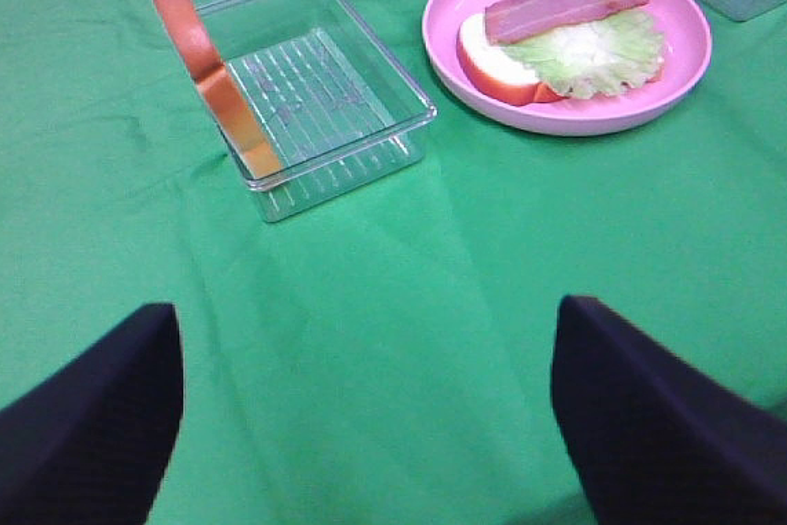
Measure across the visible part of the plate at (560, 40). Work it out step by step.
Actual size: about 20.7 cm
Endpoints: (423, 40), (710, 40)
Size in the image = 710 - 423 = 287 px
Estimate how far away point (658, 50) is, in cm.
49.7
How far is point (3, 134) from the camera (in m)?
0.514
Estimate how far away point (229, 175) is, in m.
0.475
